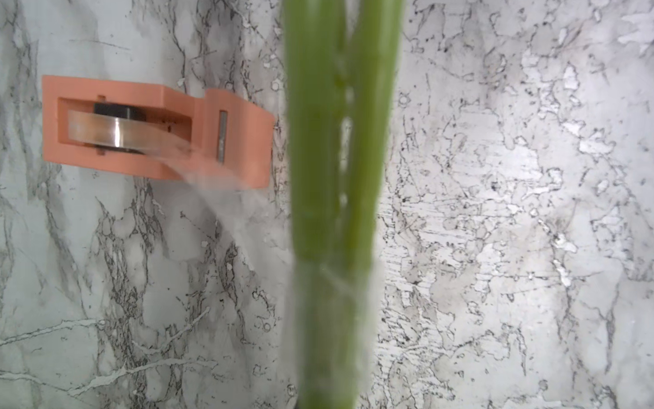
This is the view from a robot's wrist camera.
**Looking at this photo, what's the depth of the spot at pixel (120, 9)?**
20.6 centimeters.

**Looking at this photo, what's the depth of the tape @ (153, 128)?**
15.8 centimeters.

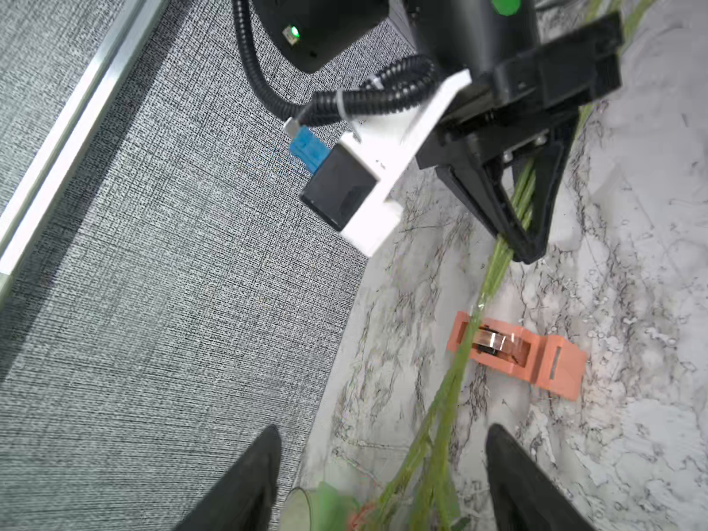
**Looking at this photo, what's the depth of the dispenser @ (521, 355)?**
25.0 centimeters.

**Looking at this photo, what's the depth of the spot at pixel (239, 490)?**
6.9 centimeters.

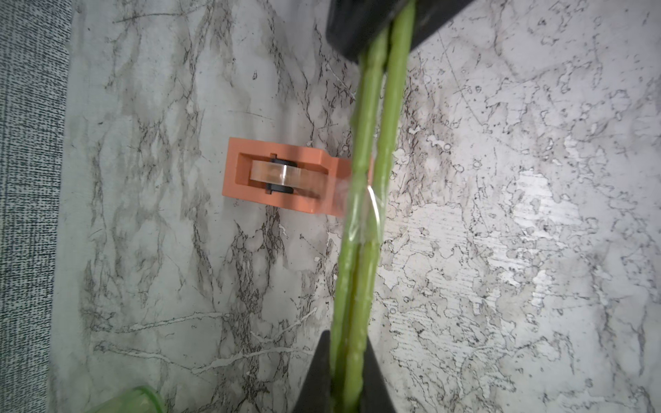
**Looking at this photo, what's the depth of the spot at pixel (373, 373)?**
7.0 centimeters.

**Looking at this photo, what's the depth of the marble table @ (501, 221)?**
18.1 centimeters.

